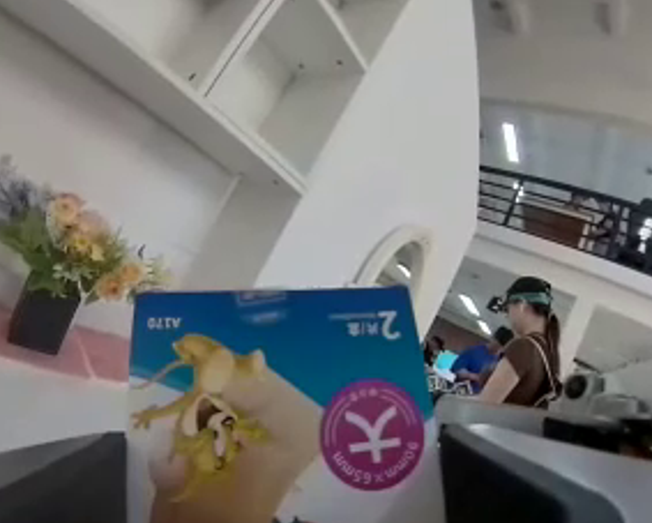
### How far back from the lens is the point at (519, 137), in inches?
about 210 inches

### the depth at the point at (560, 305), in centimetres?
about 377 centimetres

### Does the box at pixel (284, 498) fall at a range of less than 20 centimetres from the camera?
yep

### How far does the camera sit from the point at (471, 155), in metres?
about 1.99 metres

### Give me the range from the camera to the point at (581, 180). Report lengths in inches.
about 201 inches

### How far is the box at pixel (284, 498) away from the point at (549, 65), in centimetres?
about 614 centimetres

